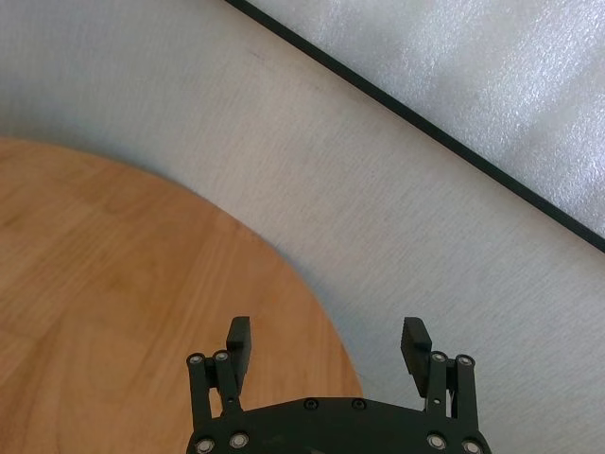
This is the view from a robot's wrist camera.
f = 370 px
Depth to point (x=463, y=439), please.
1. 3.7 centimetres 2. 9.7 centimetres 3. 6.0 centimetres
2.
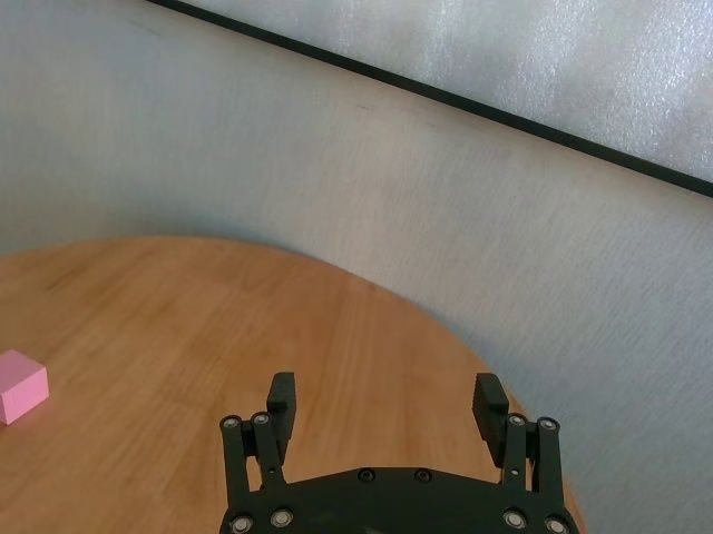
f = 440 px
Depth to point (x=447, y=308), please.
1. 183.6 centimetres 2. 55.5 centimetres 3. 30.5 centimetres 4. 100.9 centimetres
2.
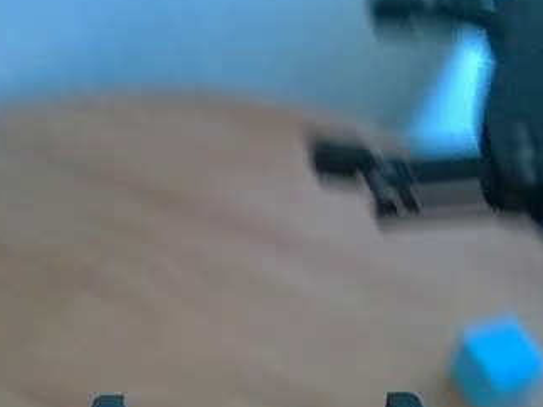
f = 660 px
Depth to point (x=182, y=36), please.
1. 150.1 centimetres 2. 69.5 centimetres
2.
